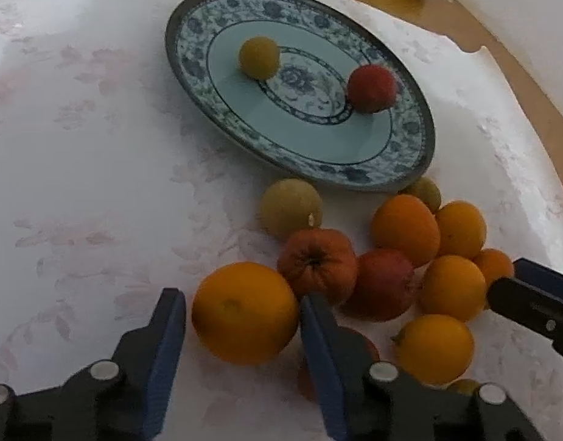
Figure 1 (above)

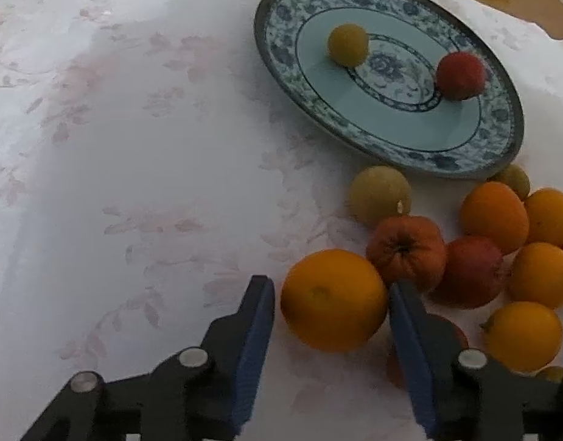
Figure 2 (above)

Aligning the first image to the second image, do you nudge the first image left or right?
Right.
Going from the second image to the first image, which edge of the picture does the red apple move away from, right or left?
Right.
